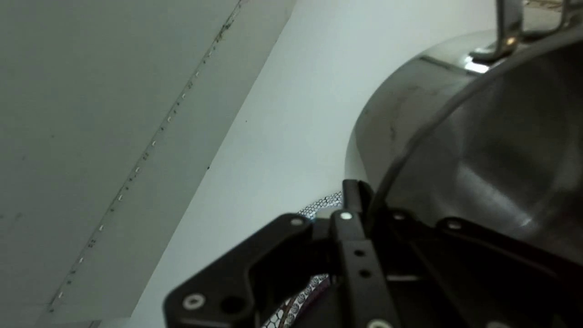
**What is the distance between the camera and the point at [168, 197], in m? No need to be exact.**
0.47 m.

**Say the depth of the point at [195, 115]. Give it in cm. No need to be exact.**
46 cm.

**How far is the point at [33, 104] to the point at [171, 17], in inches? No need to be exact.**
6 in.

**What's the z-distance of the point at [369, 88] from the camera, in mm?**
605 mm.

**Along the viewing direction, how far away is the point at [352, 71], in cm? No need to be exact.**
62 cm.

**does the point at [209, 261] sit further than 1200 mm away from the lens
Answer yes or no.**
No.

